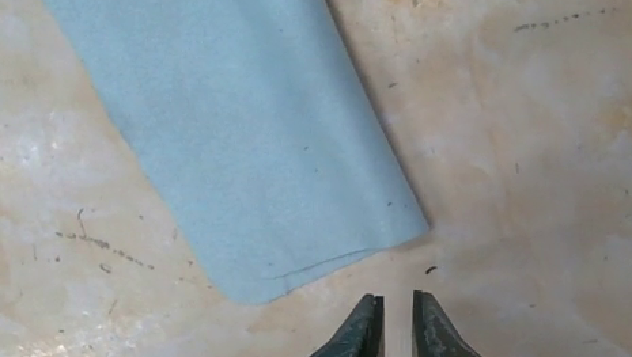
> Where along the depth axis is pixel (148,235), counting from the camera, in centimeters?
roughly 18.4 cm
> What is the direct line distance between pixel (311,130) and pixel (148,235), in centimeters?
roughly 6.2 cm
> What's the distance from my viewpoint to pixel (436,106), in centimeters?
roughly 15.2 cm
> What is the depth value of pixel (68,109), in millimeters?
roughly 183 mm
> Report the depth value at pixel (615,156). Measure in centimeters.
roughly 14.1 cm
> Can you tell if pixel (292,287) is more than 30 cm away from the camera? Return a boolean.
false
